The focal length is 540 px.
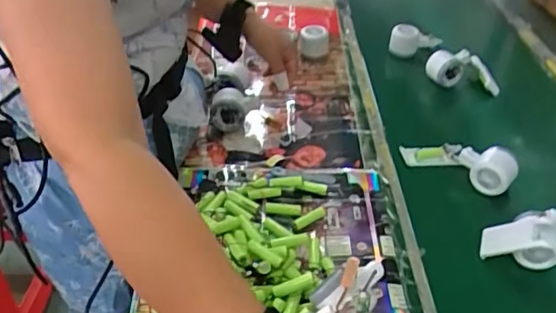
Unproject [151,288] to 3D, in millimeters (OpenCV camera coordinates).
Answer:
(-91, 95, 388)

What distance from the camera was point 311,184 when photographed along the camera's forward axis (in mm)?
792

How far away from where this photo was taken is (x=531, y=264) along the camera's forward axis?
708 mm

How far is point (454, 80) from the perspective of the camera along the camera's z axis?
1.074 m

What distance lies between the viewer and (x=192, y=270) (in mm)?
371

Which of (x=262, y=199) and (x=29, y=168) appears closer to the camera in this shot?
(x=29, y=168)

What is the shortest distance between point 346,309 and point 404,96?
2.351ft

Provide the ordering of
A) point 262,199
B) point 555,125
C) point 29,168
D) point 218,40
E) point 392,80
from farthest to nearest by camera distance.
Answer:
point 555,125 → point 392,80 → point 218,40 → point 262,199 → point 29,168

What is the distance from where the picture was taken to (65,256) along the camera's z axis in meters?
0.749

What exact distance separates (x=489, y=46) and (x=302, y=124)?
87.3 centimetres

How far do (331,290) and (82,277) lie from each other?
1.305 feet

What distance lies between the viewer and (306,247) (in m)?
0.675

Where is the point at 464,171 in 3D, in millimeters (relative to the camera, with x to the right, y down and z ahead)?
(294, 24, 850)

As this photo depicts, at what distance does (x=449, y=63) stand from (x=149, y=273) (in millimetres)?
836

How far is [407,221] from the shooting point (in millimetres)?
748

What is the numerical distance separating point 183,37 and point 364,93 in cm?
42.9

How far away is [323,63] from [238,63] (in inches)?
7.79

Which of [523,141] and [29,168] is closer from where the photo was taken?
[29,168]

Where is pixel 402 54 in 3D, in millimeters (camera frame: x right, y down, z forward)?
(271, -222, 1172)

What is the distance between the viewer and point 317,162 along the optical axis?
2.790 feet

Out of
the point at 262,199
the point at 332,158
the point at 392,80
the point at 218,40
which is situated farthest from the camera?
the point at 392,80

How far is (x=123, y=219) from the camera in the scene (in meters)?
0.383

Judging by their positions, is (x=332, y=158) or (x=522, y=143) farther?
(x=522, y=143)
